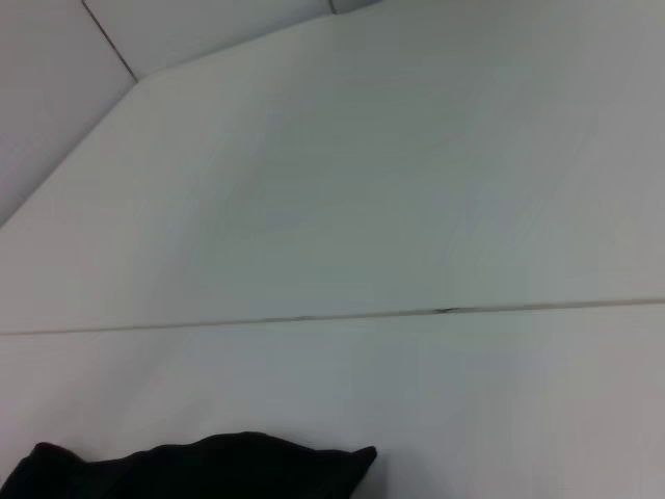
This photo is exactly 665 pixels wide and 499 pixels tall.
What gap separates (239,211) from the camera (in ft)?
2.090

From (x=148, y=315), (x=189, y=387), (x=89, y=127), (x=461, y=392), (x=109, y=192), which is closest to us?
(x=461, y=392)

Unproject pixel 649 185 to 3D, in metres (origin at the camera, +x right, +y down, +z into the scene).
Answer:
(0.204, -0.043, 0.417)

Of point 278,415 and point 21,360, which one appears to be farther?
point 21,360

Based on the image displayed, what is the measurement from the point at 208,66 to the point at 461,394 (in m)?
0.863

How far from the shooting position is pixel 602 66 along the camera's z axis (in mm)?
547

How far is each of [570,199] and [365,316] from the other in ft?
0.540

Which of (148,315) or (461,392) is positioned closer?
(461,392)

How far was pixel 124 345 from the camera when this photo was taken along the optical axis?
21.48 inches

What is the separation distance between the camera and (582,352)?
0.345m

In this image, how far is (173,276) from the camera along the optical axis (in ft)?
1.969

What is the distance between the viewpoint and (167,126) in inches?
36.64

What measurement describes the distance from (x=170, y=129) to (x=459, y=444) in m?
0.712

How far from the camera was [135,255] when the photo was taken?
0.665 meters

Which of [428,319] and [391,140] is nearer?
[428,319]

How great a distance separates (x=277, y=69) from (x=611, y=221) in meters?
0.617

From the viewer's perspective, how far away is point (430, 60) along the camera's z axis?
2.318 ft

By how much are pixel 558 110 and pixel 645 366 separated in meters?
0.269

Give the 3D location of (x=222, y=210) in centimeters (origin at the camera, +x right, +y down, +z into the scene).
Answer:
(-12.1, -4.2, 65.5)

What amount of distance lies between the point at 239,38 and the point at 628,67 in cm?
69.9

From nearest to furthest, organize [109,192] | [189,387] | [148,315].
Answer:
[189,387]
[148,315]
[109,192]

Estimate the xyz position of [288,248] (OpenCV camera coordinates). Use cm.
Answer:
(-4.4, -0.2, 54.8)

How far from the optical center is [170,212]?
708 millimetres
